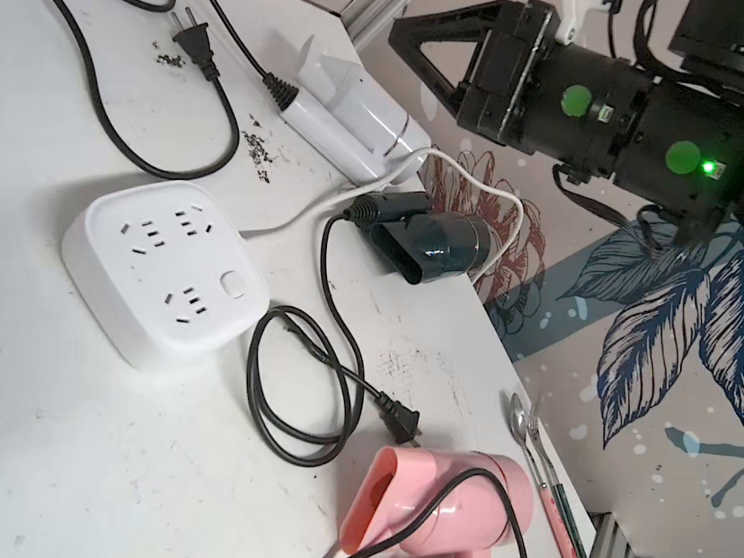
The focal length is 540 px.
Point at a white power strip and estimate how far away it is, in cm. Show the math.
Pixel: (156, 258)
Opposite edges: (117, 193), (212, 350)
Span in pixels = √((212 - 117)² + (350 - 193)²) = 184 px
Physical span ≈ 9.6 cm
Distance from the camera = focal length · physical span / span in pixels = 540 · 9.6 / 184 = 28.2 cm
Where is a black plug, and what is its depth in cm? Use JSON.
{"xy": [193, 38], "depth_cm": 43.9}
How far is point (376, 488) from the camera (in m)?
0.349
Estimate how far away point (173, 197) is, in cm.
32.6
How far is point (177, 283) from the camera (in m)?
0.300
